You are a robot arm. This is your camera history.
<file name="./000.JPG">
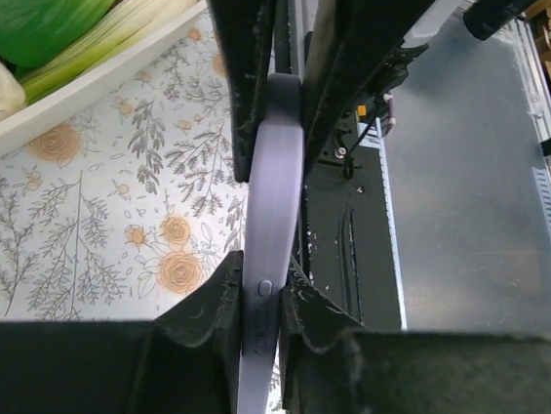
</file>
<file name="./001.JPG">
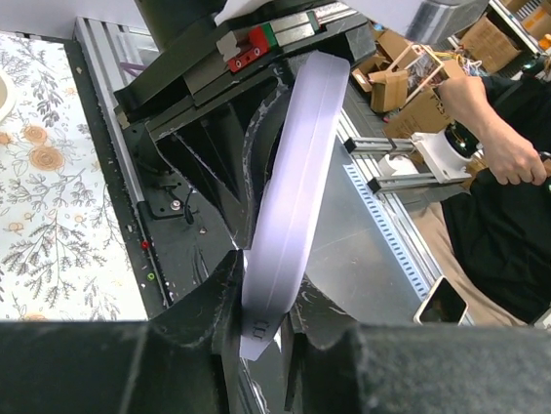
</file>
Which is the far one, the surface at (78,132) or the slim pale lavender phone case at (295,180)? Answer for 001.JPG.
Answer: The surface at (78,132), by depth.
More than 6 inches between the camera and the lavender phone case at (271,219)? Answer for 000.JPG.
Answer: No.
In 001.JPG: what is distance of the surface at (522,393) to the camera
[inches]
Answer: Approximately 1.2 inches.
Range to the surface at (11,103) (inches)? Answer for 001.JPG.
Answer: Roughly 16.2 inches.
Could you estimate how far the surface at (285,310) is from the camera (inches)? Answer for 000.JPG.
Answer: 3.6 inches from the camera.
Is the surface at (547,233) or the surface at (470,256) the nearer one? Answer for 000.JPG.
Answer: The surface at (470,256), it seems.
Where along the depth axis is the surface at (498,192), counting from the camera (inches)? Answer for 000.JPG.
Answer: 24.2 inches or so.
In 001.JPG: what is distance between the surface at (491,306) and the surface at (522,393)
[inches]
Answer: I'd say 42.3 inches.
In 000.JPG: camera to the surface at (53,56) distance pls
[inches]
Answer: I'd say 13.2 inches.
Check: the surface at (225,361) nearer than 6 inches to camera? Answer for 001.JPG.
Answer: Yes.
